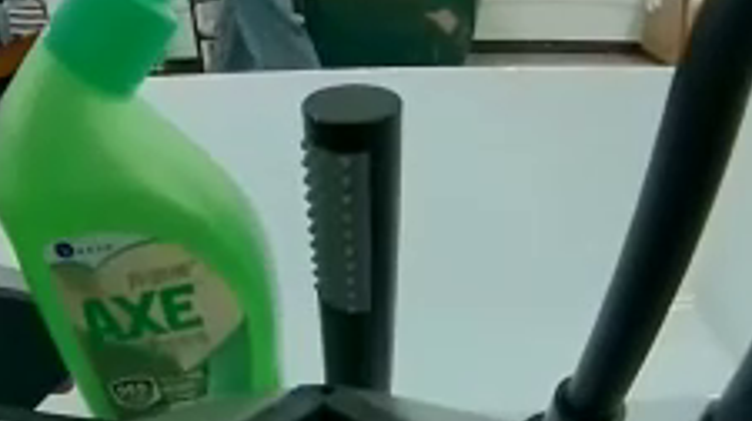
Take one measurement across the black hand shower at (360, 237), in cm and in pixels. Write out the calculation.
Actual size: about 2.5 cm
Endpoints: (312, 237), (399, 237)
Size in pixels = 399 - 312 = 87 px
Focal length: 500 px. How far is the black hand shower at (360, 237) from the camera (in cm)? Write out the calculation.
Distance = focal length * actual size / size in pixels = 500 * 2.5 / 87 = 14.4 cm
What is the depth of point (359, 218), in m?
0.14
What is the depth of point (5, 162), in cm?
12.7
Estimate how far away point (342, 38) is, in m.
2.46
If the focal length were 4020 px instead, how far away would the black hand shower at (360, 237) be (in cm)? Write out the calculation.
Distance = focal length * actual size / size in pixels = 4020 * 2.5 / 87 = 115.5 cm
